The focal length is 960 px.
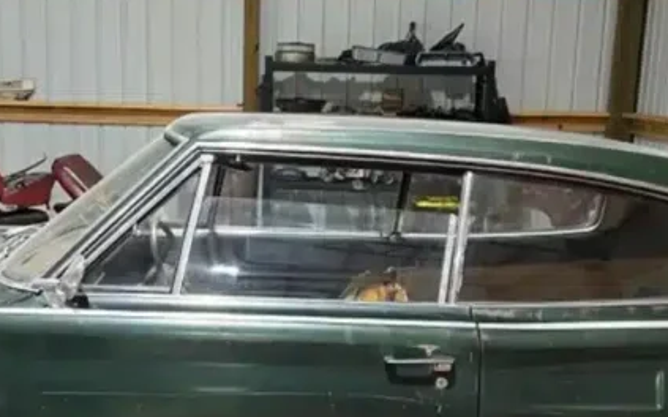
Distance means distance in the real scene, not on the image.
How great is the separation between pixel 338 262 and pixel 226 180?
16.3 inches

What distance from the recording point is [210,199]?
9.04 feet

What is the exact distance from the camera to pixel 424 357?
254 cm

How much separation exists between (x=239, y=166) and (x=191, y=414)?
727mm

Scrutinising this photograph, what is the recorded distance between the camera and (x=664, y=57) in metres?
9.29

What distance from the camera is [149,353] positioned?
8.26 feet

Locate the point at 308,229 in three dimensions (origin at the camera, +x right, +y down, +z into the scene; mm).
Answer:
(-80, 68, 2935)

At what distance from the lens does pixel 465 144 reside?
2758 mm

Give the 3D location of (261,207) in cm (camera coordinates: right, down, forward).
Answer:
(-22, 0, 292)

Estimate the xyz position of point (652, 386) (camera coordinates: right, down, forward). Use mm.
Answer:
(845, 475, 2577)

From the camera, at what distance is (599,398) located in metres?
2.57

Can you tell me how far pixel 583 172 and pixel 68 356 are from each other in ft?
4.90

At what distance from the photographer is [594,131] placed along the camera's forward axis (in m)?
10.1

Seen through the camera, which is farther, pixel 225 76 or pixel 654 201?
pixel 225 76

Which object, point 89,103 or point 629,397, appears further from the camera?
point 89,103

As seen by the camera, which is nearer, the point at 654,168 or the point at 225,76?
the point at 654,168

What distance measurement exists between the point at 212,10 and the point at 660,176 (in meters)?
7.70

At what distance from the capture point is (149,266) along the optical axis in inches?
106

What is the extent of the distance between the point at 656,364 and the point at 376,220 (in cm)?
89

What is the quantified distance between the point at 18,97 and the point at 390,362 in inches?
321

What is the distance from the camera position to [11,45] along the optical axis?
32.3ft
